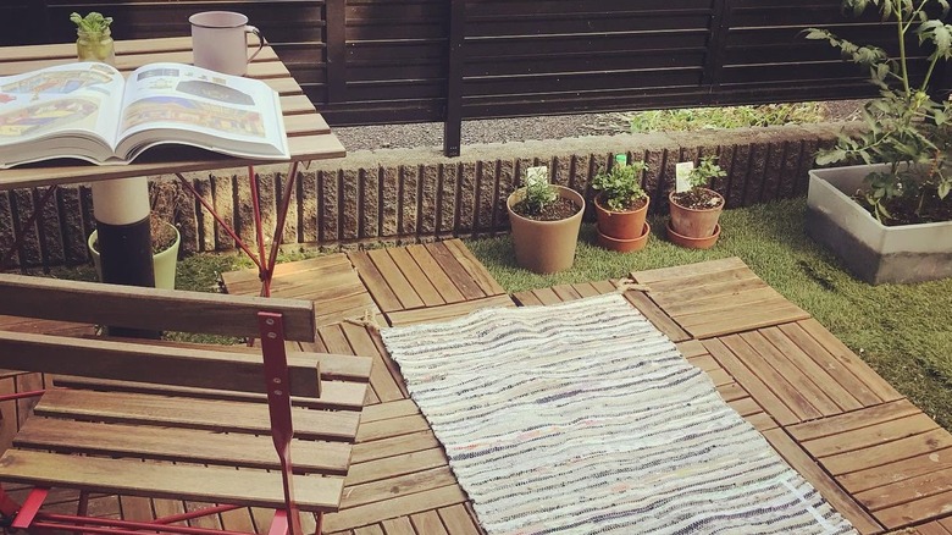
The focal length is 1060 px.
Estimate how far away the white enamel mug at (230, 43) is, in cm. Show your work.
Edges: (191, 43), (265, 43)
Actual span ≈ 17.9 cm
Span in the image = 265 − 191 = 74 px
Depth = focal length × actual span / span in the image = 1060 × 17.9 / 74 = 256.4 cm
